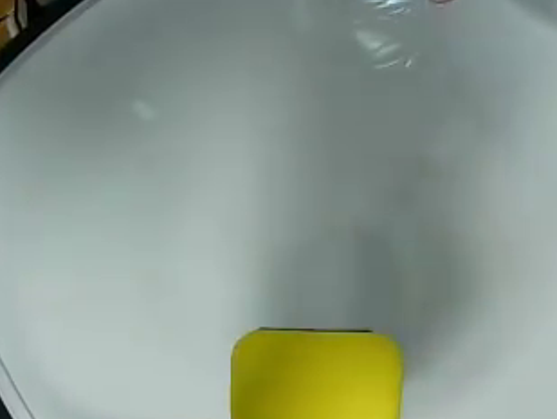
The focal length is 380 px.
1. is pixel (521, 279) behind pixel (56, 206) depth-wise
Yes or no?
No
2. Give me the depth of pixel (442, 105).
Roughly 0.188m
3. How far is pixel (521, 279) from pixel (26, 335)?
Roughly 0.274m
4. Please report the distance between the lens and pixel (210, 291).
Roughly 0.173m
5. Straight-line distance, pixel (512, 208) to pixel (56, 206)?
Roughly 0.247m
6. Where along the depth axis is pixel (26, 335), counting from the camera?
Roughly 0.177m
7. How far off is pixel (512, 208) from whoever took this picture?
Roughly 0.171m
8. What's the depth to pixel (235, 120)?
Roughly 0.194m
